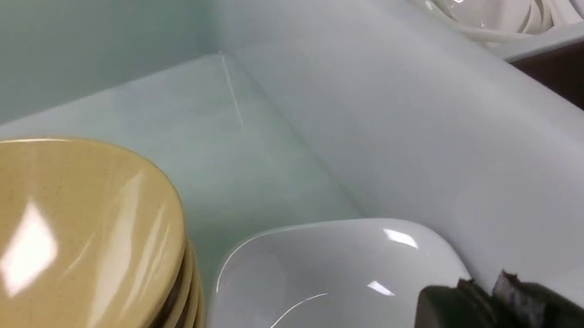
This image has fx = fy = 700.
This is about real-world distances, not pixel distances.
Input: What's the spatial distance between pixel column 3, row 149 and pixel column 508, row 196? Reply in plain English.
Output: Straight-line distance, pixel column 3, row 149 to pixel column 508, row 196: 10.2 inches.
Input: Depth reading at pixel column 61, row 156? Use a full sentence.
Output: Pixel column 61, row 156 is at a depth of 14.6 inches.
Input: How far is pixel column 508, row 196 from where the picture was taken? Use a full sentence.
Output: The distance between the camera and pixel column 508, row 196 comes out to 12.3 inches.
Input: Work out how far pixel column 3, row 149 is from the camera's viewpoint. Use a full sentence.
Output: The distance between the lens and pixel column 3, row 149 is 14.7 inches.
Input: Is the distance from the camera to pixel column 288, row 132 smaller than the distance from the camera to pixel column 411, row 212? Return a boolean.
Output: False
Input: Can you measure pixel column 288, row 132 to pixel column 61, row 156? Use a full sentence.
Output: The distance of pixel column 288, row 132 from pixel column 61, row 156 is about 8.8 inches.
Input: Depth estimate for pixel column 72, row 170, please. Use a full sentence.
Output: Pixel column 72, row 170 is at a depth of 14.5 inches.
